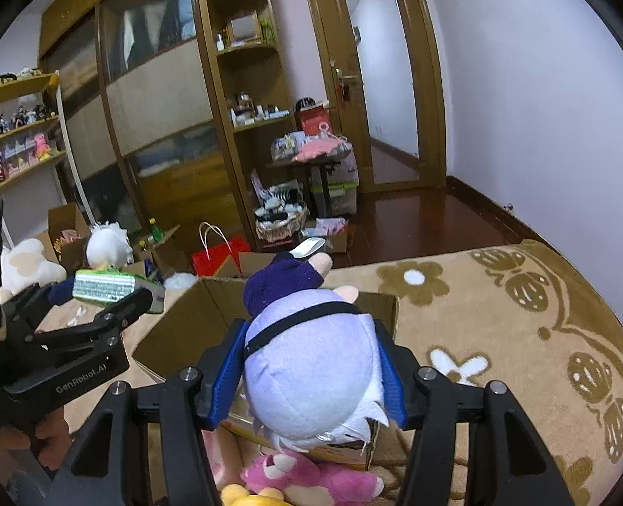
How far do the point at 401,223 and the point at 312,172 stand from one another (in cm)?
63.2

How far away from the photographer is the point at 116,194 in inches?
52.07

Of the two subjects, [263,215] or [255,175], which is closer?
[263,215]

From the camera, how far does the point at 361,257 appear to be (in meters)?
1.28

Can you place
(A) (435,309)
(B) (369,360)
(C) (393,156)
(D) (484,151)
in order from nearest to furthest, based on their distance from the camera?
(B) (369,360) < (A) (435,309) < (D) (484,151) < (C) (393,156)

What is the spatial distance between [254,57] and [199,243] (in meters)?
1.18

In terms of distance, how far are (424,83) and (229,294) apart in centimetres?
200.2

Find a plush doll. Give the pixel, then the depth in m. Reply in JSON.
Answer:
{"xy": [309, 377], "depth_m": 0.078}

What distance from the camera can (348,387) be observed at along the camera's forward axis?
7.8cm

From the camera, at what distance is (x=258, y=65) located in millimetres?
1126

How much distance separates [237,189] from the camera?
126.8 centimetres

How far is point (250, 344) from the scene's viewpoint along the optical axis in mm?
94

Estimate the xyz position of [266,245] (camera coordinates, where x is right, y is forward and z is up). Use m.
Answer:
(-0.232, 1.298, 0.038)

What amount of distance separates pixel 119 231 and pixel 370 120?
69.21 inches

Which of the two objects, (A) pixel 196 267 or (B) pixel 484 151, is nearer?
(A) pixel 196 267

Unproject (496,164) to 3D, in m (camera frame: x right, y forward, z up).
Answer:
(1.173, 1.222, 0.570)

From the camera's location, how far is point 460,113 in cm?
143.4

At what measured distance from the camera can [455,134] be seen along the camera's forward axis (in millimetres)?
1616
